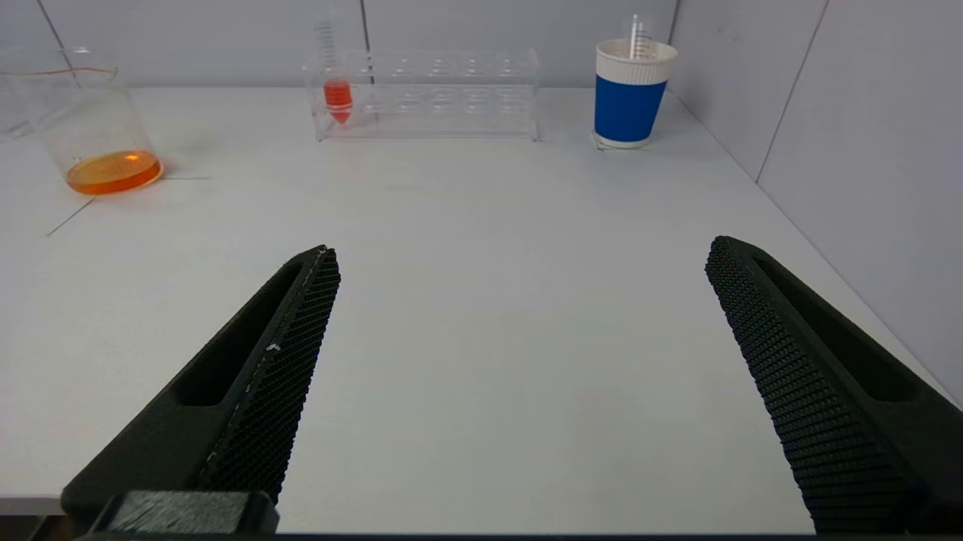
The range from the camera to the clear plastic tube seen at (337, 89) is 502 mm.
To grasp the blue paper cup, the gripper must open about 62 mm.
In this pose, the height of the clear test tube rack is 39 mm.
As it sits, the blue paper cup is 89 mm tall.
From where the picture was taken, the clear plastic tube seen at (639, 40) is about 498 mm away.
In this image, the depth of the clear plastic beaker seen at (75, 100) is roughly 381 mm.
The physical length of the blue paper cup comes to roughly 88 mm.
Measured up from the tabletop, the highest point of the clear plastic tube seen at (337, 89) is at 75 mm.
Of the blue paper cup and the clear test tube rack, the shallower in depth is the blue paper cup.
